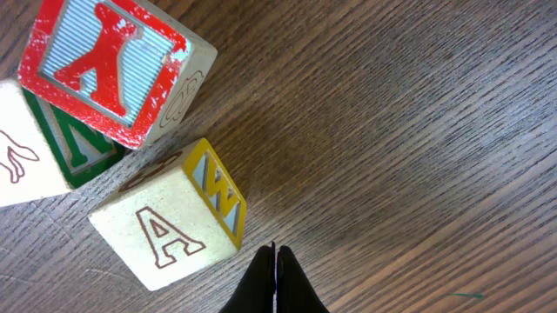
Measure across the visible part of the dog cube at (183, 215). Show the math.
True span ≈ 4.0 cm
Edge pixels: (119, 255), (233, 184)
Apparent span = sqrt((233 - 119)^2 + (255 - 184)^2) = 134 px
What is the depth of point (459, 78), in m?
0.093
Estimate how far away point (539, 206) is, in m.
0.109
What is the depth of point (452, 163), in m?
0.103
